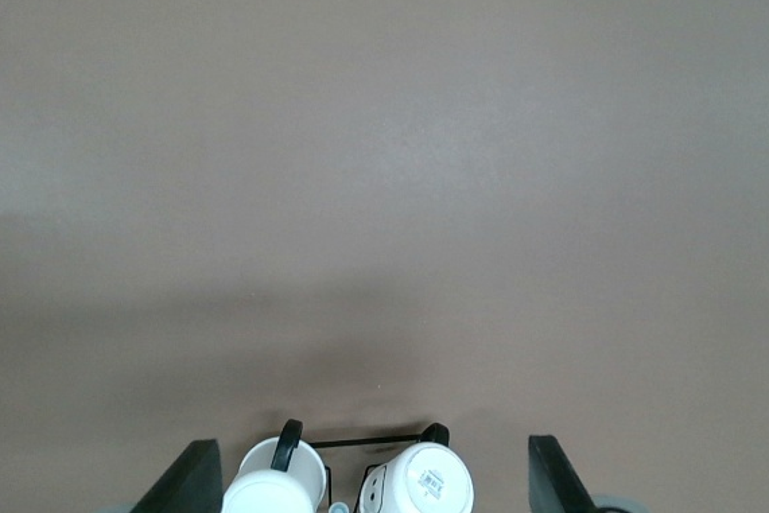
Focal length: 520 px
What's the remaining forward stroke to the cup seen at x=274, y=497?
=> 28.2 centimeters
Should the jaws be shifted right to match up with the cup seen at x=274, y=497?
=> no
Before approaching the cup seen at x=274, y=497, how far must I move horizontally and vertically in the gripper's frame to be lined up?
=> left 10.9 centimeters / down 19.0 centimeters
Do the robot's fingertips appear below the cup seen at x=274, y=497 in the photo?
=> no
